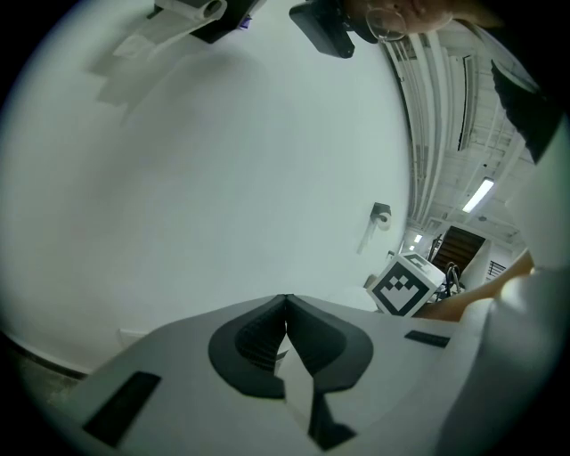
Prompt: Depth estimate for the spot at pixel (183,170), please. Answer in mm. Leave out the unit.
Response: 176

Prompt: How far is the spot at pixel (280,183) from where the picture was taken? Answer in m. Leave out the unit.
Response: 0.298

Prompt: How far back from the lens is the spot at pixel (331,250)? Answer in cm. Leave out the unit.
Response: 54.1

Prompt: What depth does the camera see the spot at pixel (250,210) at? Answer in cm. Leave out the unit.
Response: 27.5

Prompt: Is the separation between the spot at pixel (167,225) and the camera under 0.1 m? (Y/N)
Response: N

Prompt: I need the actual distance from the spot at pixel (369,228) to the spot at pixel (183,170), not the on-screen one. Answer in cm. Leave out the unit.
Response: 92.8

